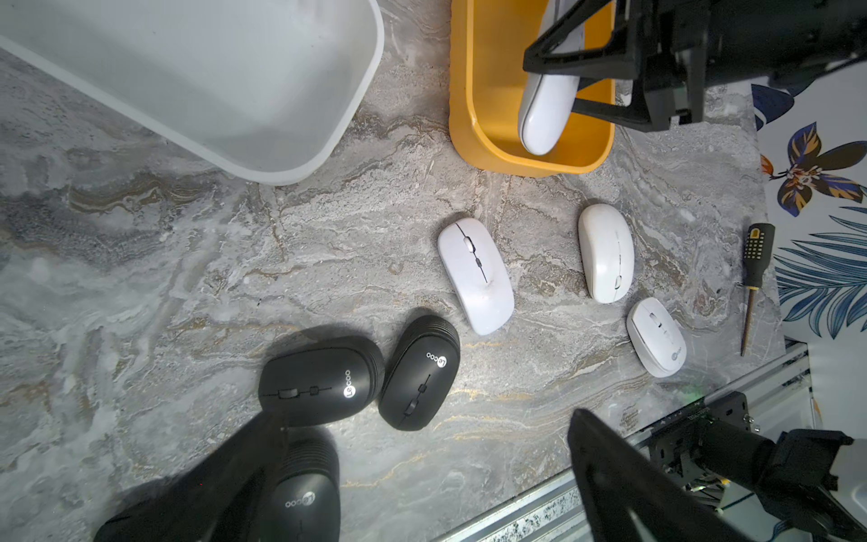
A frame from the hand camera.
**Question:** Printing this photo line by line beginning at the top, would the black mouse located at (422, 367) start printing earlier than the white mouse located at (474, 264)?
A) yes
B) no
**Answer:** B)

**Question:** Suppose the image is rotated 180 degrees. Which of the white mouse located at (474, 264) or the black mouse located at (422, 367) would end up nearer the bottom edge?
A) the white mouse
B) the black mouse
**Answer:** A)

